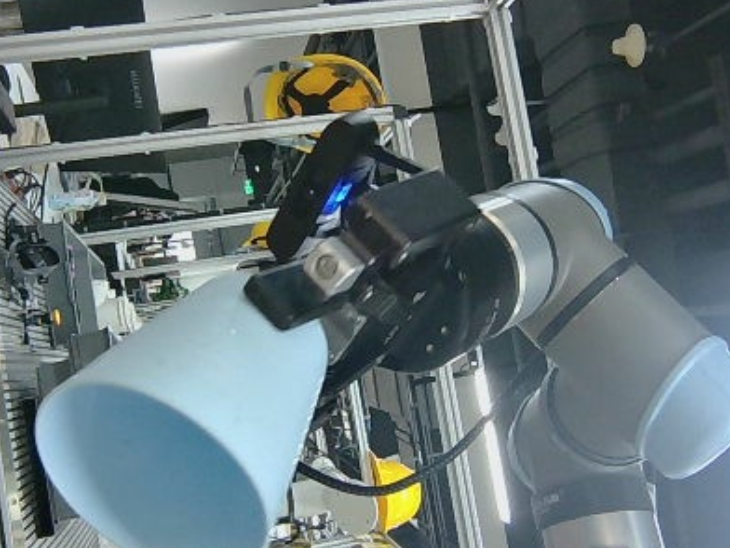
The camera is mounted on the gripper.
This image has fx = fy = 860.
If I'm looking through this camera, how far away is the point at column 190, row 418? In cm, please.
Its depth is about 26.1 cm.
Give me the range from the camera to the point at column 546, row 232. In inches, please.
18.7 in.
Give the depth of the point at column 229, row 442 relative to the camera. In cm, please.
Estimated at 26.7 cm.
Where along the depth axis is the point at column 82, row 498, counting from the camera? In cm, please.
Roughly 29.0 cm.
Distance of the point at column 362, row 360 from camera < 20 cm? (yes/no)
no
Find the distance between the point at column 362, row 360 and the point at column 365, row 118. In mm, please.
They're about 137 mm apart.
